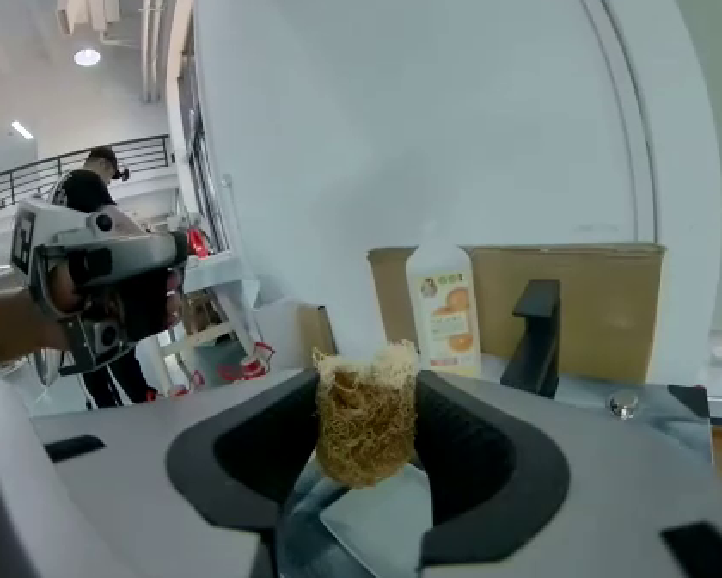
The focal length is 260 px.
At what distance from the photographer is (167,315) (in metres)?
0.22

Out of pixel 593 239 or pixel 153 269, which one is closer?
pixel 153 269

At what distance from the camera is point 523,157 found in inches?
13.48

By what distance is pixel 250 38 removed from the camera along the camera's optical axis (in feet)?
2.79

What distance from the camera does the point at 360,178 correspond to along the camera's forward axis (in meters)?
0.64

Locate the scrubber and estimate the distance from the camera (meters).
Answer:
(363, 417), 0.107 meters

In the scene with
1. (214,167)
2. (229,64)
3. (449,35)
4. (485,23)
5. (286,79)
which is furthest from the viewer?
(214,167)

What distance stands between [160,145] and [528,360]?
28.342 ft

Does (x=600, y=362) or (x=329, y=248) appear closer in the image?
(x=600, y=362)

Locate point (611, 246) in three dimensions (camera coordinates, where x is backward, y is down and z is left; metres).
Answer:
(-0.272, -0.046, -0.352)

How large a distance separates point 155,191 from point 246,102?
685.4cm

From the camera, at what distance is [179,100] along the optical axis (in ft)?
14.46

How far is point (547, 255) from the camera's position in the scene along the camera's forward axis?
34.4cm

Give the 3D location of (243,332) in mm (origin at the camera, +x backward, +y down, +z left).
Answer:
(-1193, 218, 559)

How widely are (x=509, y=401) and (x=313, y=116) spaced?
0.87 m

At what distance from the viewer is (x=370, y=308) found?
2.617 ft

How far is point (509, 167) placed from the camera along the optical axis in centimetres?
36.6

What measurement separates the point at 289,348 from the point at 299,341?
56 millimetres
